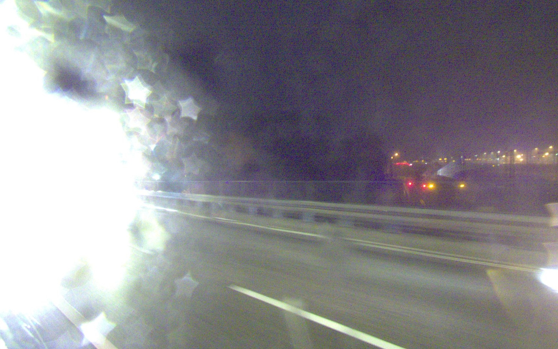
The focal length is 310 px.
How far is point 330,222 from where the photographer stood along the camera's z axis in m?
9.00

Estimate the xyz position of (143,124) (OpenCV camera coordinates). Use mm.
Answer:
(-17917, -6459, 41351)

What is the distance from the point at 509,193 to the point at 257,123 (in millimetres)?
51500

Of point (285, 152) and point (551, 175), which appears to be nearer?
point (551, 175)

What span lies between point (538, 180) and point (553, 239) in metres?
2.29

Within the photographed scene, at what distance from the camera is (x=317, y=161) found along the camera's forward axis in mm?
63299

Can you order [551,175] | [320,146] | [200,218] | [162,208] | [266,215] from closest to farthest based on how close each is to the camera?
[551,175]
[266,215]
[200,218]
[162,208]
[320,146]

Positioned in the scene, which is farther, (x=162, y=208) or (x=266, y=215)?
(x=162, y=208)

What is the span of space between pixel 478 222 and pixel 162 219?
9.80 m

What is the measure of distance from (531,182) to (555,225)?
2.98 metres

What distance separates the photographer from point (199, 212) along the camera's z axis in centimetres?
1270

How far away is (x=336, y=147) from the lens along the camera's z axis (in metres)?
65.6

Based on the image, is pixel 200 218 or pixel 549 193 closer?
pixel 549 193

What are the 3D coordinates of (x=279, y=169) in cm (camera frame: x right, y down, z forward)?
(0, -74, 4873)

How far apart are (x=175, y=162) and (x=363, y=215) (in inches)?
1091

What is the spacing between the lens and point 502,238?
622cm

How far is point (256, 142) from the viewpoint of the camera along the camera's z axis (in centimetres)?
6229

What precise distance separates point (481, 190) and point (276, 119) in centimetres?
6159

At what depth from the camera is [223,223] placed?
1028 centimetres

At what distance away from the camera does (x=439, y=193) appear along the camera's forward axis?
9.13m

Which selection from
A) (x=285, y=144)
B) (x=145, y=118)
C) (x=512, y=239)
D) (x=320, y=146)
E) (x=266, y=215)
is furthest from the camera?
(x=285, y=144)

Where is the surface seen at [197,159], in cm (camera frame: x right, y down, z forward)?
(-878, -160, 3368)

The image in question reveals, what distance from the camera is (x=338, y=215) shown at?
31.9 feet
